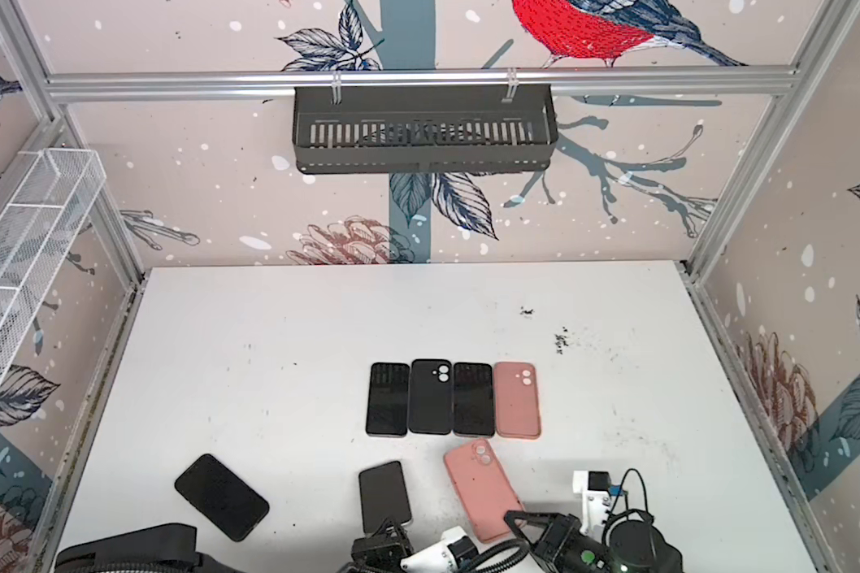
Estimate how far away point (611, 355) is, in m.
1.110
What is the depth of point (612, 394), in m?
1.085
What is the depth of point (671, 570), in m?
0.610
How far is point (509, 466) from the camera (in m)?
0.951
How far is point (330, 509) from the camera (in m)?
0.918
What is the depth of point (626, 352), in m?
1.113
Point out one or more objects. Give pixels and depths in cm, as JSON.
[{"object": "black bare phone", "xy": [472, 382], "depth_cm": 106.4}]
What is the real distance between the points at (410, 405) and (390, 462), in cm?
12.0
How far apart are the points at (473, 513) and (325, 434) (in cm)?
29.4
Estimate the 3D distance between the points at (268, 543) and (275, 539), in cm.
1.2
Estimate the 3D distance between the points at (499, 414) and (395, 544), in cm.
37.2
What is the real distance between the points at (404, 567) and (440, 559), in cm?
4.5
